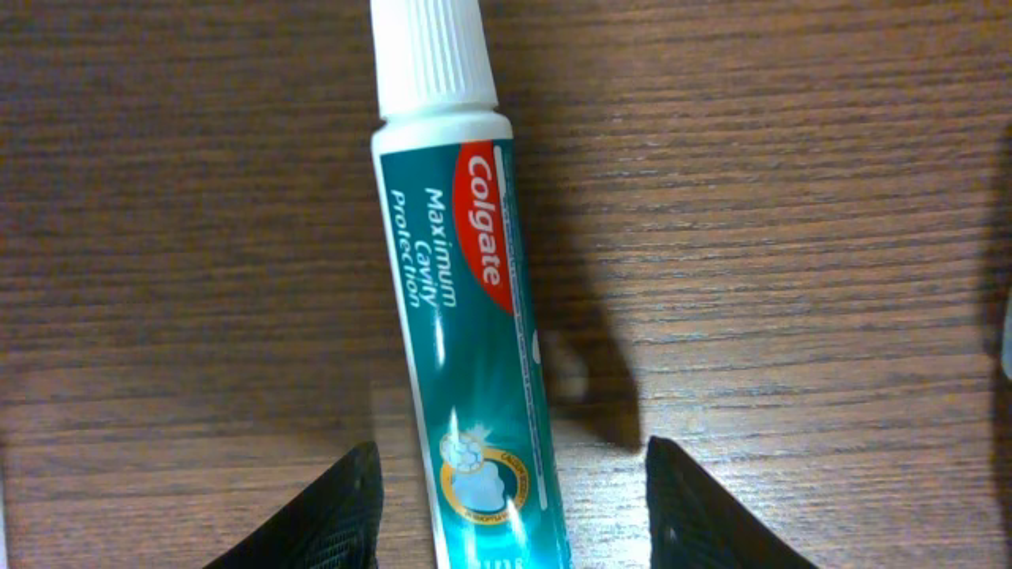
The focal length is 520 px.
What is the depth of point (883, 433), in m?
0.10
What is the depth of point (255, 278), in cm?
9.7
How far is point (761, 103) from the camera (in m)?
0.09
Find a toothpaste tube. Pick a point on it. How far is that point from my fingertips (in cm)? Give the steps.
Where the fingertips would meet: at (500, 471), depth ≈ 9.5 cm
Toothpaste tube: at (460, 301), depth ≈ 7.5 cm
Forward = object depth − fingertip depth = 7.5 − 9.5 = -2.0 cm
Right of the fingertips ≈ -0.6 cm
Down from the fingertips ≈ -3.2 cm
Distance = √(forward² + right² + down²) = √((-2.0)² + (-0.6)² + (-3.2)²) = 3.8 cm
